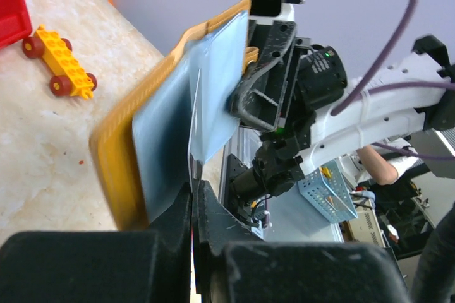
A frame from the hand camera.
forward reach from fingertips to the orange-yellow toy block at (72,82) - 22.2 cm
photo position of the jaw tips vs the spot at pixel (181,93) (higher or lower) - Lower
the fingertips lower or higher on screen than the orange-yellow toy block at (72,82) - Lower
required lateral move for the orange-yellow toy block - Left
